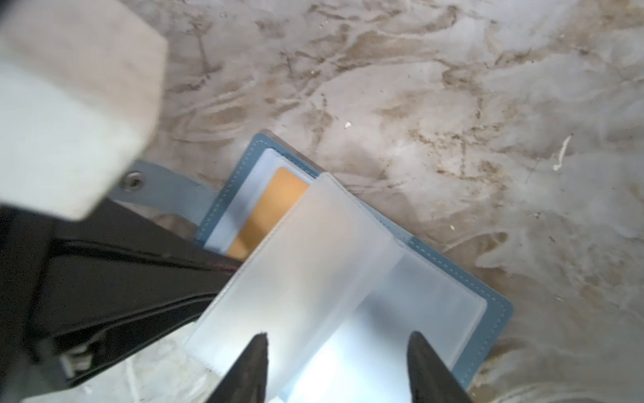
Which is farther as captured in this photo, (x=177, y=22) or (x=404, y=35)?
(x=177, y=22)

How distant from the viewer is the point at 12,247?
84 millimetres

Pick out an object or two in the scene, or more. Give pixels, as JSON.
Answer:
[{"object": "raised sleeve", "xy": [312, 253]}]

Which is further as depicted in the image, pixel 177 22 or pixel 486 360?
pixel 177 22

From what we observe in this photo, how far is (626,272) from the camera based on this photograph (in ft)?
0.411

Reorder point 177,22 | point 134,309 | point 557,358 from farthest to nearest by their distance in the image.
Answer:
1. point 177,22
2. point 557,358
3. point 134,309

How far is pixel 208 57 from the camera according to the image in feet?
0.564

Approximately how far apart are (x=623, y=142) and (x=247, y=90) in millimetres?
200

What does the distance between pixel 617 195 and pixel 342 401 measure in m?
0.166

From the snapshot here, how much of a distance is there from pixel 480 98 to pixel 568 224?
0.073 meters

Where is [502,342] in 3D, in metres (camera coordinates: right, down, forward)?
(0.089, 0.065, 0.135)

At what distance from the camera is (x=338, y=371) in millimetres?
145

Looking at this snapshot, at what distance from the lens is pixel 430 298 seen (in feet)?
0.453

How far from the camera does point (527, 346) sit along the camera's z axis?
13.2cm

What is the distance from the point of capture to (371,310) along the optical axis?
143 millimetres

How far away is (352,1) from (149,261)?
16.1 centimetres

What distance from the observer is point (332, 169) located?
15.4cm

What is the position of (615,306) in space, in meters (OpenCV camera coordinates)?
(0.139, 0.046, 0.126)
